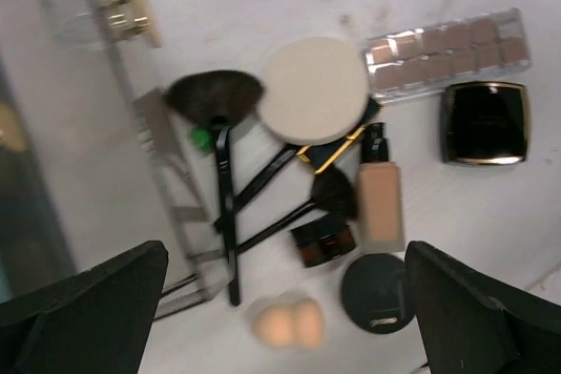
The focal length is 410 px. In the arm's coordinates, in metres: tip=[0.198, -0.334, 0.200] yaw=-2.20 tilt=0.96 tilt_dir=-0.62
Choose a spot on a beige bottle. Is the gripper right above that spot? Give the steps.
Beige bottle: at (380, 203)
Spot straight below the gripper: (303, 242)
Offset right in the picture: about 0.058 m
Offset up in the picture: about 0.027 m
Picture right, in the arm's axes = (cos(yaw), sin(yaw)) = (cos(-2.20), sin(-2.20)) = (-0.589, -0.808)
Picture up, in the arm's axes = (-sin(yaw), cos(yaw)) = (0.808, -0.589)
Move = offset right * picture right + offset up * picture up = 0.058 * (-0.589, -0.808) + 0.027 * (0.808, -0.589) = (-0.012, -0.063) m
New position = tip + move = (0.198, -0.334) + (-0.012, -0.063) = (0.186, -0.397) m
Distance to move = sqrt((-0.012)^2 + (-0.063)^2) = 0.064 m
Lined up (within 0.02 m)? 0.064 >= 0.02, so no
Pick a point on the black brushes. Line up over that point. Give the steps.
Black brushes: at (224, 210)
Spot straight below the gripper: (303, 242)
Offset right in the picture: about -0.063 m
Offset up in the picture: about 0.025 m
Picture right, in the arm's axes = (cos(yaw), sin(yaw)) = (cos(-2.20), sin(-2.20)) = (-0.589, -0.808)
Picture up, in the arm's axes = (-sin(yaw), cos(yaw)) = (0.808, -0.589)
Move = offset right * picture right + offset up * picture up = -0.063 * (-0.589, -0.808) + 0.025 * (0.808, -0.589) = (0.057, 0.036) m
New position = tip + move = (0.198, -0.334) + (0.057, 0.036) = (0.255, -0.298) m
Distance to move = sqrt(0.057^2 + 0.036^2) = 0.067 m
Already lined up (within 0.02 m)? 0.067 >= 0.02, so no
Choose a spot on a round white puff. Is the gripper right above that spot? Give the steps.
Round white puff: at (313, 89)
Spot straight below the gripper: (303, 242)
Offset right in the picture: about 0.009 m
Offset up in the picture: about 0.115 m
Picture right, in the arm's axes = (cos(yaw), sin(yaw)) = (cos(-2.20), sin(-2.20)) = (-0.589, -0.808)
Picture up, in the arm's axes = (-sin(yaw), cos(yaw)) = (0.808, -0.589)
Move = offset right * picture right + offset up * picture up = 0.009 * (-0.589, -0.808) + 0.115 * (0.808, -0.589) = (0.088, -0.075) m
New position = tip + move = (0.198, -0.334) + (0.088, -0.075) = (0.286, -0.409) m
Distance to move = sqrt(0.088^2 + (-0.075)^2) = 0.116 m
Lined up (within 0.02 m)? 0.116 >= 0.02, so no
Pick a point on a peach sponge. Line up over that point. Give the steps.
Peach sponge: at (289, 323)
Spot straight below the gripper: (303, 242)
Offset right in the picture: about -0.011 m
Offset up in the picture: about -0.061 m
Picture right, in the arm's axes = (cos(yaw), sin(yaw)) = (cos(-2.20), sin(-2.20)) = (-0.589, -0.808)
Picture up, in the arm's axes = (-sin(yaw), cos(yaw)) = (0.808, -0.589)
Move = offset right * picture right + offset up * picture up = -0.011 * (-0.589, -0.808) + (-0.061) * (0.808, -0.589) = (-0.043, 0.045) m
New position = tip + move = (0.198, -0.334) + (-0.043, 0.045) = (0.155, -0.289) m
Distance to move = sqrt((-0.043)^2 + 0.045^2) = 0.062 m
Already lined up (within 0.02 m)? 0.062 >= 0.02, so no
